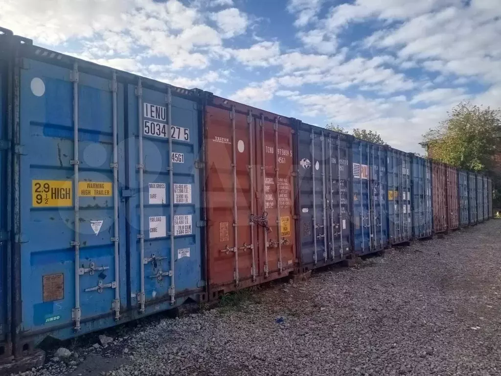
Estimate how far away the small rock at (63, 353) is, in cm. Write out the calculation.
Opposite edges: (54, 353), (71, 353)
Physical size ~ 18.0 cm
Apparent size = 71 - 54 = 17 px
Focal length ~ 380 px
Depth = focal length * physical size / apparent size = 380 * 18.0 / 17 = 402.4 cm
